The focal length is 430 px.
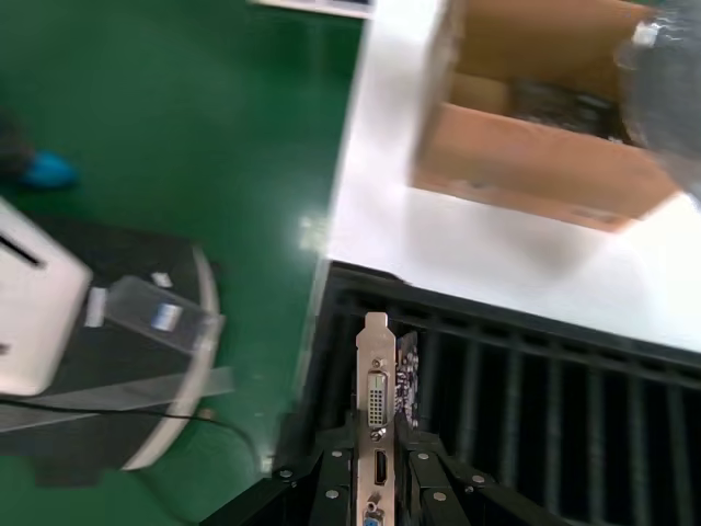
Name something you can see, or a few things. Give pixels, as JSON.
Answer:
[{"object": "graphics card", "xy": [376, 411]}]

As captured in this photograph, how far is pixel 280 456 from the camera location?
1.108ft

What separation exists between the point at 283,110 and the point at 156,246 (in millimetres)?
707

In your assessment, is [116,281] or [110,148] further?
[110,148]

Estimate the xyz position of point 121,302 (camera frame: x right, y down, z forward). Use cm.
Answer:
(-50.2, 8.0, 92.5)

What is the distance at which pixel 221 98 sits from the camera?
56.91 inches

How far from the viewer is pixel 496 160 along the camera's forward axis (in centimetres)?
51.4

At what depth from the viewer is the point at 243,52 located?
5.020 feet

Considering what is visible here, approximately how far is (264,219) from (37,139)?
2.477 ft

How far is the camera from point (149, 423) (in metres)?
0.86

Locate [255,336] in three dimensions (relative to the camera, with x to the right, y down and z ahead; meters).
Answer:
(-0.262, 0.192, 1.161)

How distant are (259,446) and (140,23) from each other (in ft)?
4.93

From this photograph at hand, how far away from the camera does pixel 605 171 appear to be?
495 mm

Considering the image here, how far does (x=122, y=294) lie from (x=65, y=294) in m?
0.11

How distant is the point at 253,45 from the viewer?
154.6 cm

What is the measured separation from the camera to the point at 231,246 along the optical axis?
125.2 cm

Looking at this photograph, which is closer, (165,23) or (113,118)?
(113,118)

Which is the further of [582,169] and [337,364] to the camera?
[582,169]
